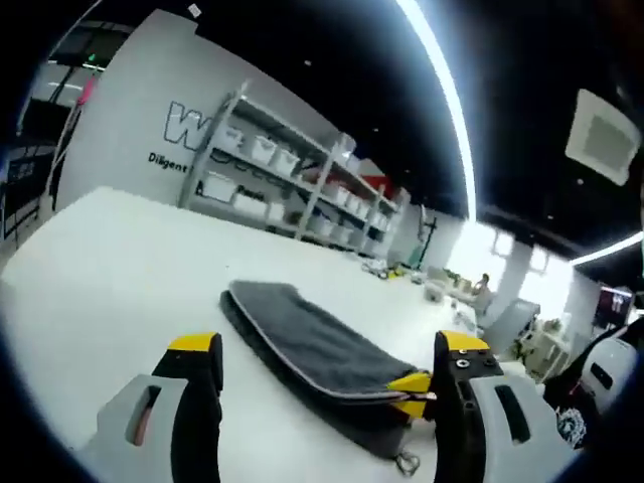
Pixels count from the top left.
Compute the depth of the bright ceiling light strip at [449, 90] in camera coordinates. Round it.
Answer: 140 cm
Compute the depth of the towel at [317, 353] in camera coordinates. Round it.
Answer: 25 cm
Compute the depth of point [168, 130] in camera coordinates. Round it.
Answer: 167 cm
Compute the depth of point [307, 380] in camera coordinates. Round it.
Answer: 19 cm
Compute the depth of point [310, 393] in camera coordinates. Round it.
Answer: 20 cm
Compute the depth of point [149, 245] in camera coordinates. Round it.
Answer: 35 cm
